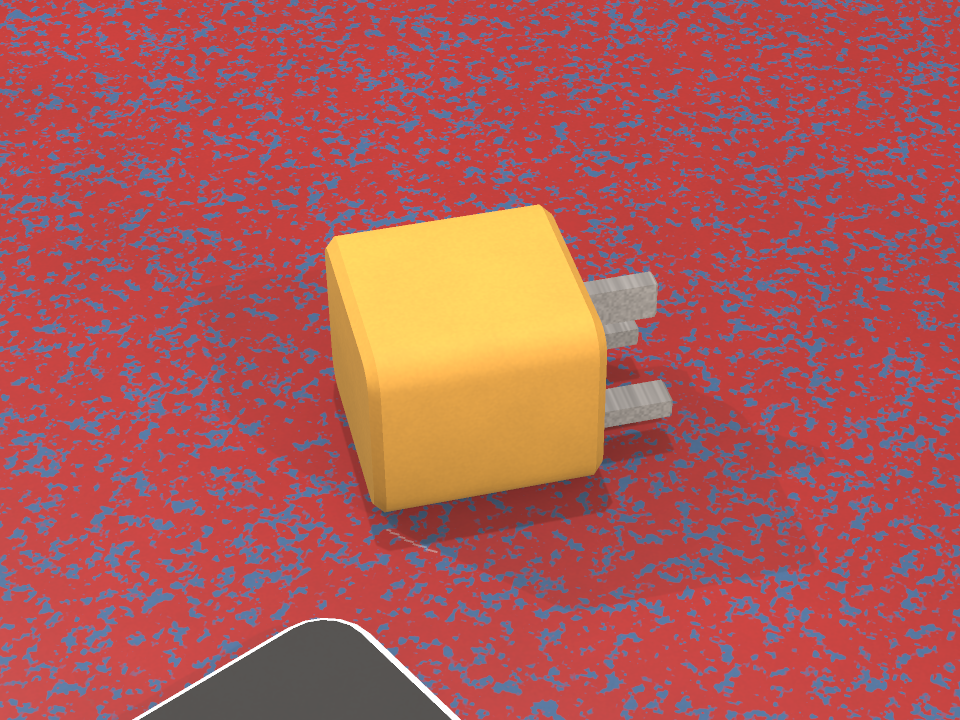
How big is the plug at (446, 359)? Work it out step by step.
Actual span ≈ 6.1 cm
Edges: (336, 377), (638, 330)
Span in pixels = √((638 - 336)² + (377 - 330)²) = 306 px
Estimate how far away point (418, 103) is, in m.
0.500
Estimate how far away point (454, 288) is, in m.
0.386
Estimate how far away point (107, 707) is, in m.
0.360
